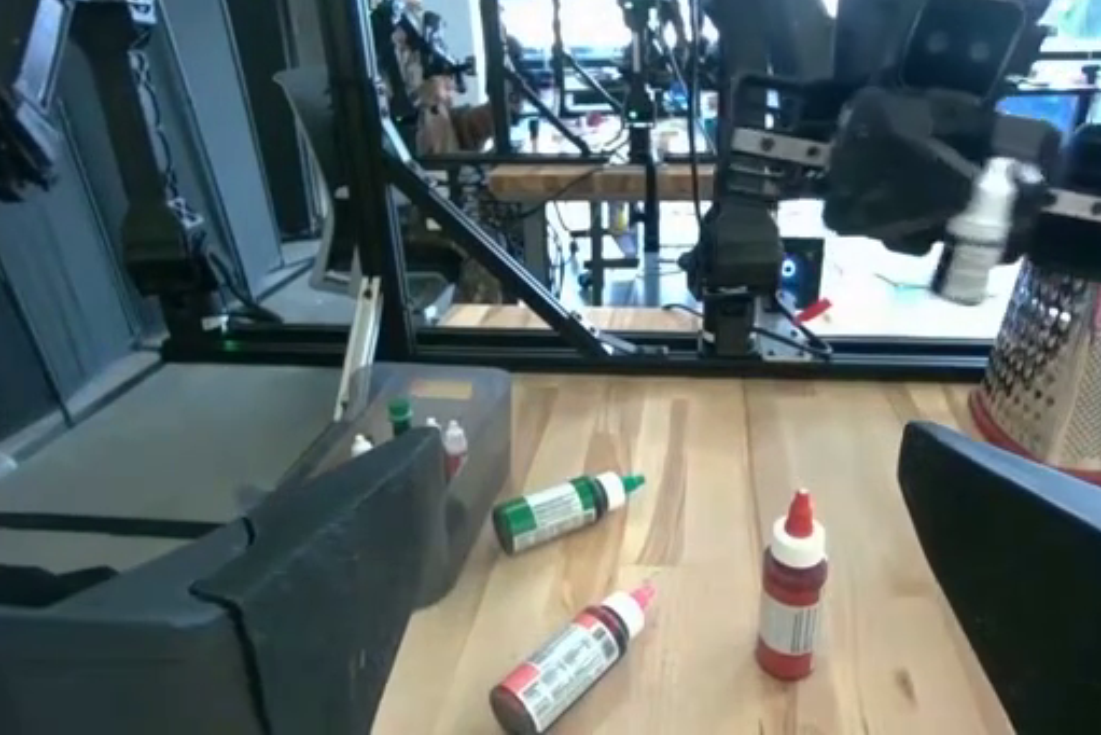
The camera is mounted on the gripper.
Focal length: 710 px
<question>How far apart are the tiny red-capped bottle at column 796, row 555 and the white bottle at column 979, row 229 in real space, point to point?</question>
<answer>Straight line: 20.6 cm.</answer>
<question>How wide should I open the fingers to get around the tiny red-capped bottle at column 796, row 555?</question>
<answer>I'd estimate 3.0 cm.</answer>
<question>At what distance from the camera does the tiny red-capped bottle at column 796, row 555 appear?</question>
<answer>The camera is 36.6 cm from the tiny red-capped bottle at column 796, row 555.</answer>
